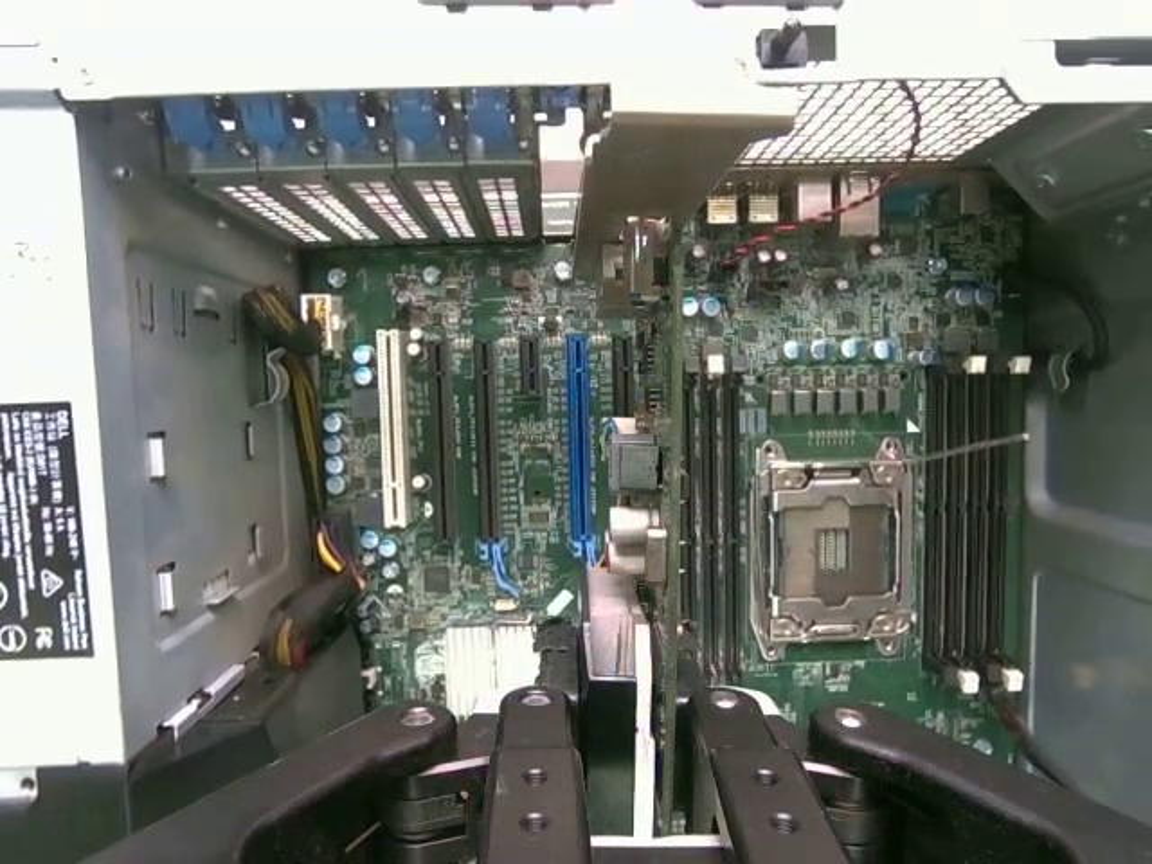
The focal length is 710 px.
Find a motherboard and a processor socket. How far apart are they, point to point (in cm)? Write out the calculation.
Motherboard: at (494, 391), depth ~ 31.7 cm
Processor socket: at (830, 544), depth ~ 32.5 cm
Gap across the image ~ 16.9 cm
Depth gap = 32.5 - 31.7 = 0.8 cm
Total distance = sqrt(gap across the image**2 + depth gap**2) = sqrt(16.9**2 + 0.8**2) = 16.9 cm
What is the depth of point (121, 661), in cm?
18.0
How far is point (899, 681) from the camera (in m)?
0.332
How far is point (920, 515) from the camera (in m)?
0.328
